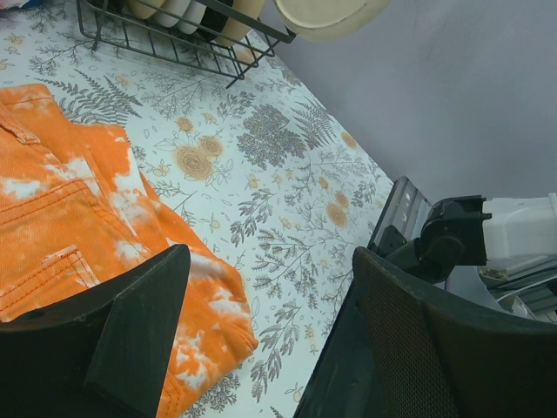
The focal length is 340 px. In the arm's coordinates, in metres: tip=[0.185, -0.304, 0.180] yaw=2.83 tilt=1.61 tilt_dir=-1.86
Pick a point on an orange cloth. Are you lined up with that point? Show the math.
Orange cloth: pixel (83, 218)
Going straight down, the gripper lands at: (141, 355)
Offset right in the image ≈ -0.072 m
Offset up in the image ≈ 0.067 m
Image right, in the arm's axes = (cos(yaw), sin(yaw)) = (cos(2.83), sin(2.83)) = (-0.952, 0.307)
Image up, in the arm's axes = (-sin(yaw), cos(yaw)) = (-0.307, -0.952)
Move = offset right · image right + offset up · image up = -0.072 · (-0.952, 0.307) + 0.067 · (-0.307, -0.952) = (0.048, -0.086) m
Target = tip + move = (0.185, -0.304) + (0.048, -0.086) = (0.233, -0.390) m
Distance to move = √(0.048² + (-0.086)²) = 0.098 m
Lined up (within 0.02 m)? 0.098 ≥ 0.02, so no
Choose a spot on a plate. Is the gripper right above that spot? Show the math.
Plate: pixel (316, 19)
Going straight down, the gripper lands at: (141, 355)
Offset right in the image ≈ 0.051 m
Offset up in the image ≈ 0.332 m
Image right, in the arm's axes = (cos(yaw), sin(yaw)) = (cos(2.83), sin(2.83)) = (-0.952, 0.307)
Image up, in the arm's axes = (-sin(yaw), cos(yaw)) = (-0.307, -0.952)
Move = offset right · image right + offset up · image up = 0.051 · (-0.952, 0.307) + 0.332 · (-0.307, -0.952) = (-0.150, -0.300) m
Target = tip + move = (0.185, -0.304) + (-0.150, -0.300) = (0.035, -0.604) m
Distance to move = √((-0.150)² + (-0.300)²) = 0.335 m
Lined up (within 0.02 m)? 0.335 ≥ 0.02, so no
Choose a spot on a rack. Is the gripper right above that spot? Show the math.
Rack: pixel (145, 38)
Going straight down, the gripper lands at: (141, 355)
Offset right in the image ≈ -0.101 m
Offset up in the image ≈ 0.369 m
Image right, in the arm's axes = (cos(yaw), sin(yaw)) = (cos(2.83), sin(2.83)) = (-0.952, 0.307)
Image up, in the arm's axes = (-sin(yaw), cos(yaw)) = (-0.307, -0.952)
Move = offset right · image right + offset up · image up = -0.101 · (-0.952, 0.307) + 0.369 · (-0.307, -0.952) = (-0.017, -0.382) m
Target = tip + move = (0.185, -0.304) + (-0.017, -0.382) = (0.168, -0.686) m
Distance to move = √((-0.017)² + (-0.382)²) = 0.382 m
Lined up (within 0.02 m)? 0.382 ≥ 0.02, so no
